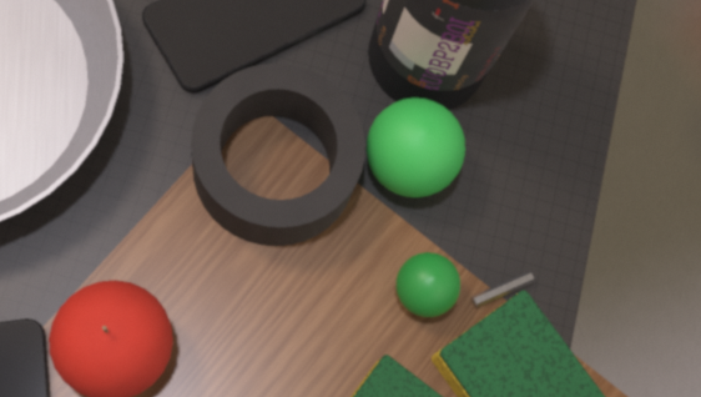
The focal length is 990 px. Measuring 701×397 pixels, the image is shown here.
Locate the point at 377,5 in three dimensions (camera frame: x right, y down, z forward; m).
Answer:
(0.020, -0.143, 0.733)

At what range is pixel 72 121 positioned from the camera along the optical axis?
0.671m

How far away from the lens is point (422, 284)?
630mm

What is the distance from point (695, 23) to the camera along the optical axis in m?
1.561

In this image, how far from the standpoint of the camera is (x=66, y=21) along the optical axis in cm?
69.2

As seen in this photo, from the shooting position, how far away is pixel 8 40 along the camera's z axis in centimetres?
68.2

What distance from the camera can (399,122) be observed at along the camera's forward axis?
0.640m

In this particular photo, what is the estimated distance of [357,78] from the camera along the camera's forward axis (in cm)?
71.3

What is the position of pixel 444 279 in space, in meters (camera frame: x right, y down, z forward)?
(0.060, 0.052, 0.632)

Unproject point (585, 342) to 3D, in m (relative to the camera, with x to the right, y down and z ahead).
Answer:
(0.331, 0.203, 1.381)

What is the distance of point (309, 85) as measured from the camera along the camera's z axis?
0.653 metres

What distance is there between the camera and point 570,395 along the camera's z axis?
0.631 m
